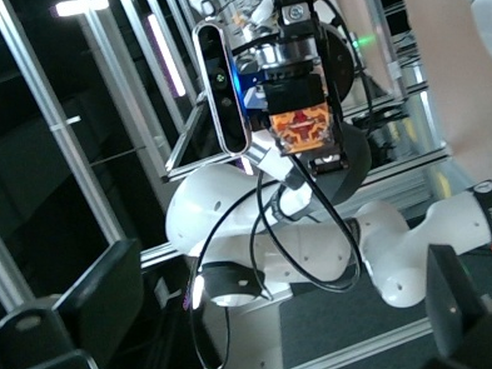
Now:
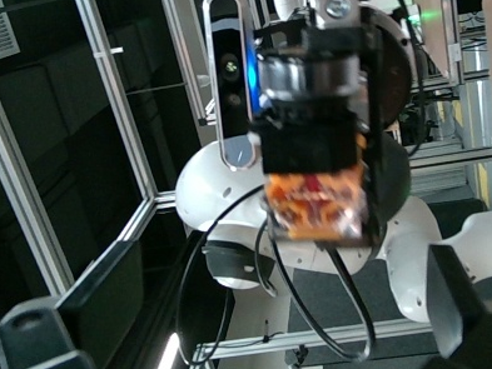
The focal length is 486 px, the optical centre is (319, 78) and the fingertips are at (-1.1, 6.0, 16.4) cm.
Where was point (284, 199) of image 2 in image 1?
[285, 129]
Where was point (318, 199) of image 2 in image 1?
[305, 125]
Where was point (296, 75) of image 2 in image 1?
[279, 52]
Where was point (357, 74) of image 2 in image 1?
[315, 50]
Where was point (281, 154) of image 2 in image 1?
[278, 101]
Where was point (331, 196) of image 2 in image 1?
[313, 122]
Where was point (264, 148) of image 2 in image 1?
[269, 100]
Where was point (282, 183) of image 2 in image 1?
[282, 120]
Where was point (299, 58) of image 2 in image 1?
[279, 41]
